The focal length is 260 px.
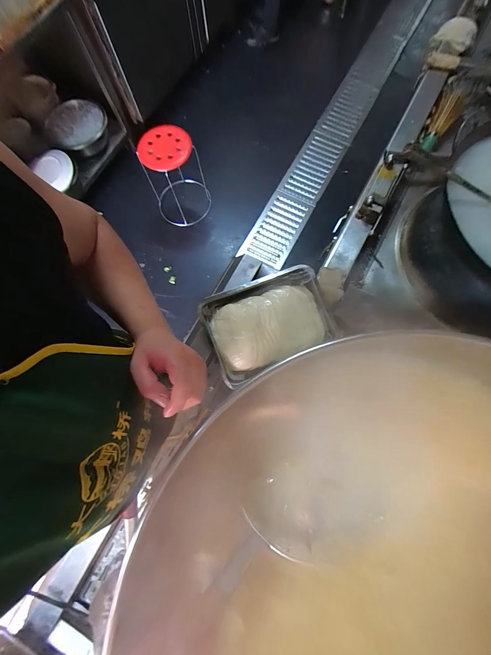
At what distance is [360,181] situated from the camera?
5.778 ft

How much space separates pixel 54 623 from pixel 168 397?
0.782 metres

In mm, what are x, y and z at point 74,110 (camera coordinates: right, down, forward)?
(-1013, -1283, 1528)

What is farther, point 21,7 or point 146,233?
point 146,233

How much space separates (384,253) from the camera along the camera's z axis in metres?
0.874

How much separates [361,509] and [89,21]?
2152mm

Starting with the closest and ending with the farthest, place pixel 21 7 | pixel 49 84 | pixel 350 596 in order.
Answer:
pixel 350 596 → pixel 21 7 → pixel 49 84

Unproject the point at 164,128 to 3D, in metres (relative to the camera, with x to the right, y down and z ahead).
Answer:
(-0.421, -1.033, 1.345)

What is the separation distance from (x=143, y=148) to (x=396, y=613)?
1.878 metres

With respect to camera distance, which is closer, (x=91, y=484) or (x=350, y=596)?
(x=91, y=484)

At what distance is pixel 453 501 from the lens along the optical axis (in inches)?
19.34

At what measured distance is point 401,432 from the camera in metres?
0.531

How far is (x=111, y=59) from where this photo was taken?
1.367 m

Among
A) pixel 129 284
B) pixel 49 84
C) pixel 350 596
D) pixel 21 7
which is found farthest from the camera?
pixel 49 84

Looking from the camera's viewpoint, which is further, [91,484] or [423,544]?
[423,544]

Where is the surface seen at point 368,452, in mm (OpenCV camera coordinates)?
(254, 257, 531)

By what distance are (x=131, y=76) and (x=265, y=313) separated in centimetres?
255.2

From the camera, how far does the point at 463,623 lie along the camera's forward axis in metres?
0.468

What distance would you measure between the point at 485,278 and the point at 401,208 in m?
0.376

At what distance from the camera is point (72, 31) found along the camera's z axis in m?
1.281

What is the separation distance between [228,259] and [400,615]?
1620 millimetres

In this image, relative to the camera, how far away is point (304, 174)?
186.7 cm

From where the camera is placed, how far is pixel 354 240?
813 mm
